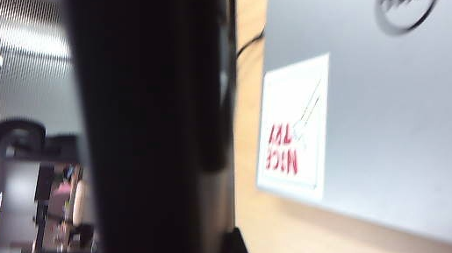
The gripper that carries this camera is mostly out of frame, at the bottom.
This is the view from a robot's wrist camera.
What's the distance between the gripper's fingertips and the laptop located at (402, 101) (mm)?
From the fingertips, the distance to the laptop located at (402, 101) comes to 128 mm.

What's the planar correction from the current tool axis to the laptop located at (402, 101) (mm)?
The alignment correction needed for the laptop located at (402, 101) in the gripper's own frame is 79 mm right and 22 mm down.

